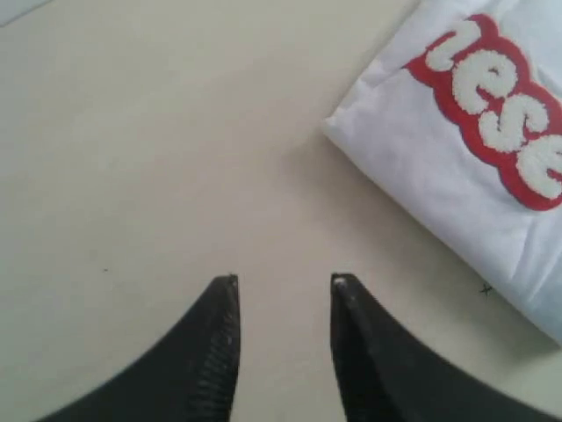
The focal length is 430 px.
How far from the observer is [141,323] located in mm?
312

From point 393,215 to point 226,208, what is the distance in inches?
4.89

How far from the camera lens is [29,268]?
12.66 inches

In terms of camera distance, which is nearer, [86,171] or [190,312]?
[190,312]

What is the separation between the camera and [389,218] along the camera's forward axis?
31.8 centimetres

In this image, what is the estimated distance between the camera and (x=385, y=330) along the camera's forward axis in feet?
0.28

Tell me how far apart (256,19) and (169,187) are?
0.15 metres

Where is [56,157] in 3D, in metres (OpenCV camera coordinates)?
(-0.172, -0.026, 0.336)

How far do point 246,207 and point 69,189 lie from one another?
0.444 ft

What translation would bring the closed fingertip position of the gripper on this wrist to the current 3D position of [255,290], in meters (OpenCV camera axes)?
(-0.019, 0.039, 0.191)

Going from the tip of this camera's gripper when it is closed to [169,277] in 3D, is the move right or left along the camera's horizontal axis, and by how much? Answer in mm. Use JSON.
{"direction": "left", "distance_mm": 82}

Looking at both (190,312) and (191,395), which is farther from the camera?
(190,312)

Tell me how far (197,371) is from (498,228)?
26.6cm

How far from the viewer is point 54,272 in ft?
1.05

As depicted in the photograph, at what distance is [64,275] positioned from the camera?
1.049 ft

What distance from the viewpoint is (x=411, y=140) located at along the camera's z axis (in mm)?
296

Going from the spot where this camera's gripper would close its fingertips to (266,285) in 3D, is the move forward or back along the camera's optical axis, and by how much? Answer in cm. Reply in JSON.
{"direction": "forward", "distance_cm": 19.1}

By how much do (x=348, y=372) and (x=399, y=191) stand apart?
21.2cm

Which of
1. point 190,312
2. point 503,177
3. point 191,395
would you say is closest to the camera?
point 191,395

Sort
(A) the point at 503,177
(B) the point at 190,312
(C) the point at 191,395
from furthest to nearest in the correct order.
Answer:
(A) the point at 503,177
(B) the point at 190,312
(C) the point at 191,395

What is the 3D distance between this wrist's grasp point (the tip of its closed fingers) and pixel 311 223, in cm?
20.0

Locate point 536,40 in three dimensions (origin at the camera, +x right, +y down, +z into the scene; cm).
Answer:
(19.1, -11.2, 32.4)

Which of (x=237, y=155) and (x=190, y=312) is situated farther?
(x=237, y=155)

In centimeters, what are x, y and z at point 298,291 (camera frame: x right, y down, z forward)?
(1.3, 7.1, 30.9)

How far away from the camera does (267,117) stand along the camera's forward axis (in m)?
0.34

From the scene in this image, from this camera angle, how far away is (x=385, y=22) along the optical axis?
346 mm

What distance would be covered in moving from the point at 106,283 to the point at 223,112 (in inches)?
6.08
